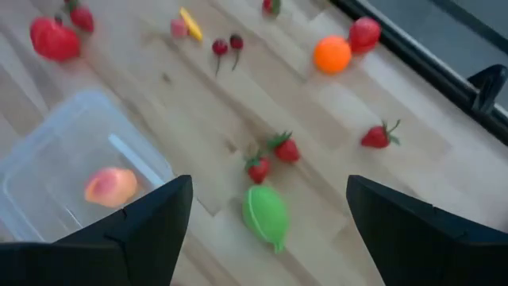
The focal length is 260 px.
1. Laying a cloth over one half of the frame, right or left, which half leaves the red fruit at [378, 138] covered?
right
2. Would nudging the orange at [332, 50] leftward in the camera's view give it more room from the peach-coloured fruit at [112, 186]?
no
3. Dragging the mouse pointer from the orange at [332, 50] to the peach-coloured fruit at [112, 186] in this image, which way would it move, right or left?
left
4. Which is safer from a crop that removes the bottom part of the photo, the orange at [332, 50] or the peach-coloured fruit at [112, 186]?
the orange
